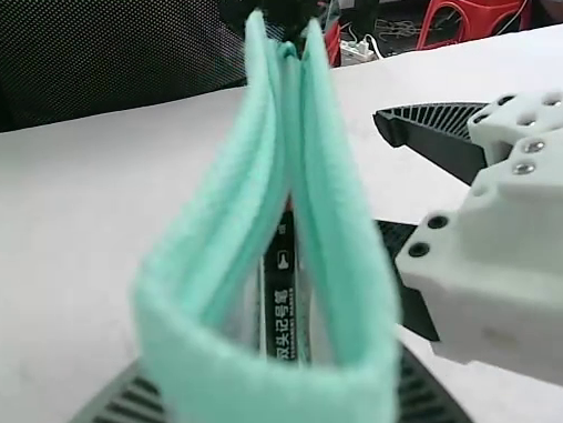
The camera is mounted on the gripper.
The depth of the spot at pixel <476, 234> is 0.141 metres.
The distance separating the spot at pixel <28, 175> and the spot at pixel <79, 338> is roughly 0.170 metres.
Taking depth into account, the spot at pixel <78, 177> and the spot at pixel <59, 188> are 0.016 metres apart.
